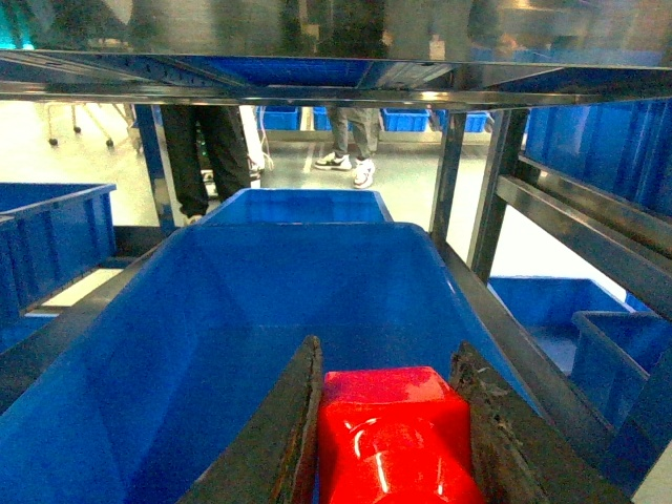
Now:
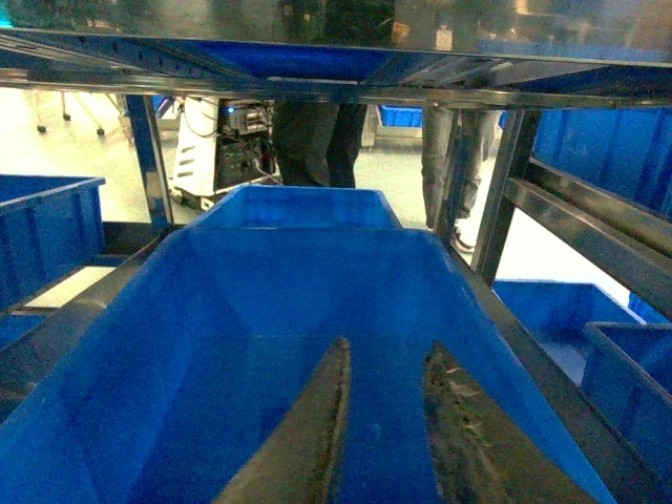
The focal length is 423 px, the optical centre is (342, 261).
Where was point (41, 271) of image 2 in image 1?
[57, 271]
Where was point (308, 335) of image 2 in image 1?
[305, 324]
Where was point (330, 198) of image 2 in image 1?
[329, 199]
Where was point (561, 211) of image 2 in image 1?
[548, 207]
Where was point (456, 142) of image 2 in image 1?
[448, 144]
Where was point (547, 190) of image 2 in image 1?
[536, 187]
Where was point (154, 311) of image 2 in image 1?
[162, 298]
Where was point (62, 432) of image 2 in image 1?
[83, 394]
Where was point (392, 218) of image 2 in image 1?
[385, 215]
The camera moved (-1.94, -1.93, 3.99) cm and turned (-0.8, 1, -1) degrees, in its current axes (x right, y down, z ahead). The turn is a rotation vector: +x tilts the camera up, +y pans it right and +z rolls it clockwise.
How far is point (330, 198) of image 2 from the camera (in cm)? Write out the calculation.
In image 1: (329, 199)
Lens distortion: small
With the camera's turn undone = (329, 199) rotated by (0.8, -1, 1) degrees = (323, 193)
Parallax in x = 323 - 330 = -7 px, too small to triangulate
Depth ≈ 99.3 cm
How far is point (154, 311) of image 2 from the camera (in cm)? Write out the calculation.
In image 1: (162, 298)
Lens distortion: small
With the camera's turn undone = (162, 298) rotated by (0.8, -1, 1) degrees = (153, 289)
Parallax in y = 289 - 311 = -22 px
Pixels from centre = 289 - 261 = 28 px
Depth = (focal length · move down - pixels from centre · move ahead) / parallax = (423 · (-1.93) - 28 · 3.99) / (-22) = (-816.39 - 111.72) / (-22) = -928.11 / (-22) = 42.2 cm
